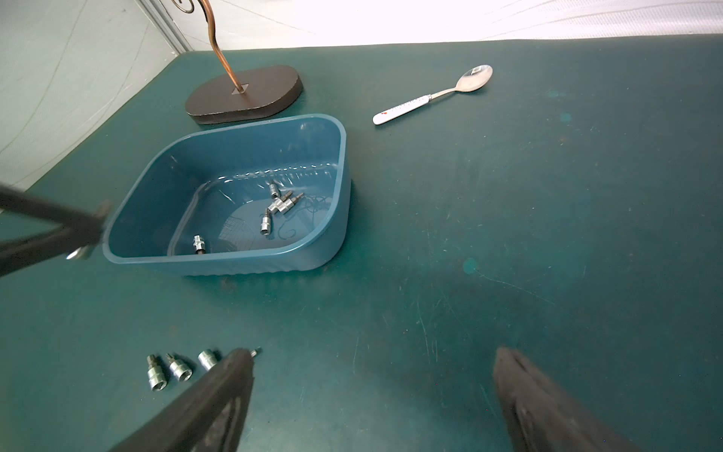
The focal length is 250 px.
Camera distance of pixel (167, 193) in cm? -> 32 centimetres.
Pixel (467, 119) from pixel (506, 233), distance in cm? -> 17 centimetres.
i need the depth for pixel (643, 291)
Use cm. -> 21 centimetres.
